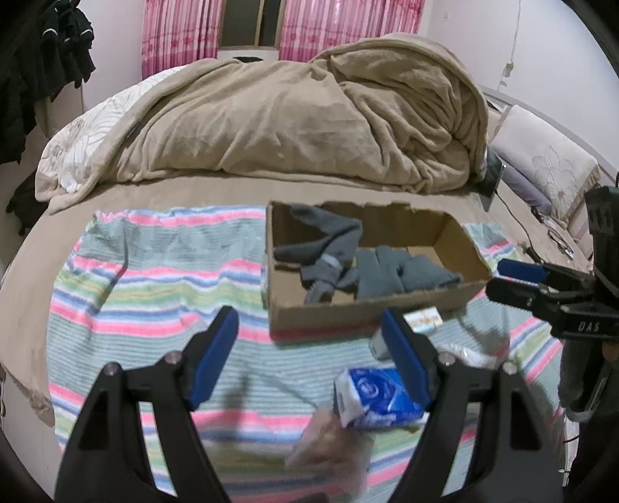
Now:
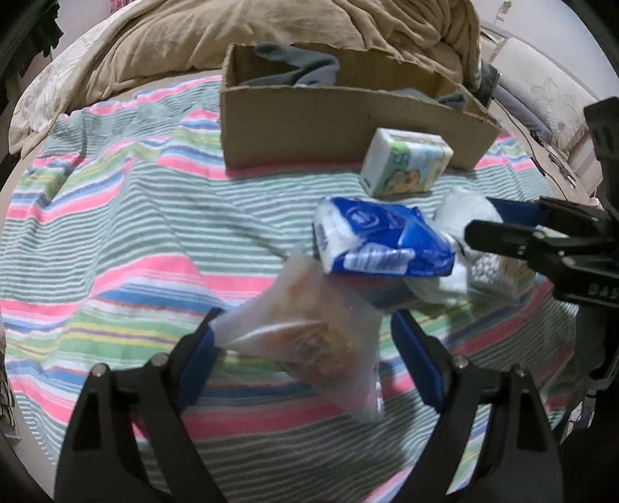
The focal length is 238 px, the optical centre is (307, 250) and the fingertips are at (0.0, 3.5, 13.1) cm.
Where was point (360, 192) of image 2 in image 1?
[369, 357]
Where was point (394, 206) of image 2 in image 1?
[391, 372]
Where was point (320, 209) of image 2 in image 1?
[340, 381]
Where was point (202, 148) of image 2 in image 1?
[248, 309]
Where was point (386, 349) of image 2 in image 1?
[376, 454]
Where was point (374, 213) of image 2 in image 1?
[375, 384]
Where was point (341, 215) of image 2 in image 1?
[354, 387]
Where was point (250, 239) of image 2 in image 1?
[292, 394]
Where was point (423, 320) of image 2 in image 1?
[404, 434]
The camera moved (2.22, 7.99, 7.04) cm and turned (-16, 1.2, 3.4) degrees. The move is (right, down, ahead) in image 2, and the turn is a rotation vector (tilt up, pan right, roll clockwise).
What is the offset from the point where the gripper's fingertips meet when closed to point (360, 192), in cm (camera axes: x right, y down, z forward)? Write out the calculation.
Match in image 1: (369, 357)
Lens distortion: too large to triangulate
Estimated depth ≈ 16.2 cm
Right of the camera ≈ 3.8 cm
Down from the camera ≈ -4.1 cm
Offset = (right, down, depth) − fingertips = (3.8, -4.1, 16.2) − (0.0, 3.5, 13.1) = (3.8, -7.6, 3.1) cm
Would closing now pinch that exact spot? no
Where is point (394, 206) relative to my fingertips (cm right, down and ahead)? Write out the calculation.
Match in image 1: (391, 372)
Lens distortion: too large to triangulate
Estimated depth ≈ 14.1 cm
Right of the camera ≈ 5.5 cm
Down from the camera ≈ -2.7 cm
Offset = (right, down, depth) − fingertips = (5.5, -2.7, 14.1) − (0.0, 3.5, 13.1) = (5.5, -6.2, 1.0) cm
Would closing now pinch that exact spot? no
